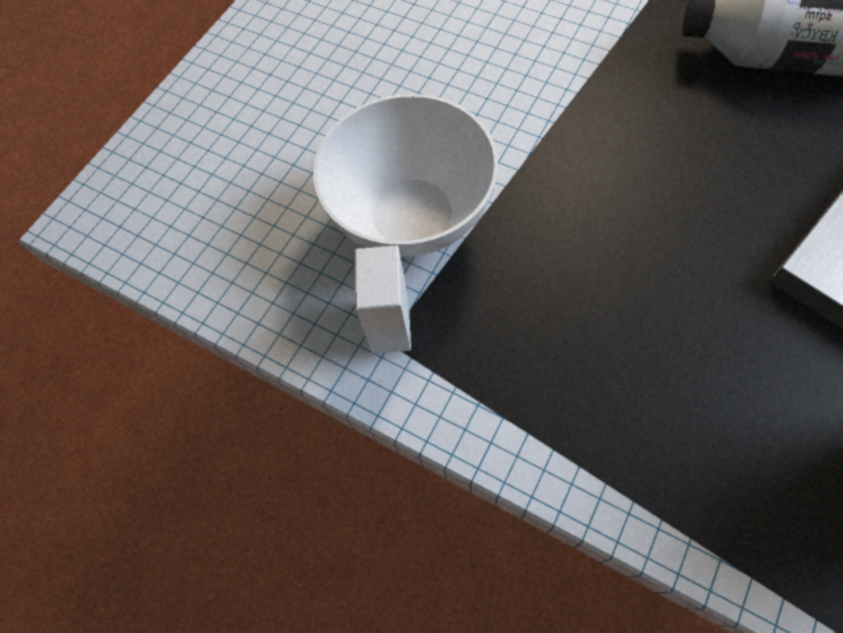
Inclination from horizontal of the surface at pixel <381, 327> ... 90 deg
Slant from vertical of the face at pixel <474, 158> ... 25 deg
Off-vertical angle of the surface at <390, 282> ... 90 deg
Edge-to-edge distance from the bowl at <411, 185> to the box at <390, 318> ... 0.005 m
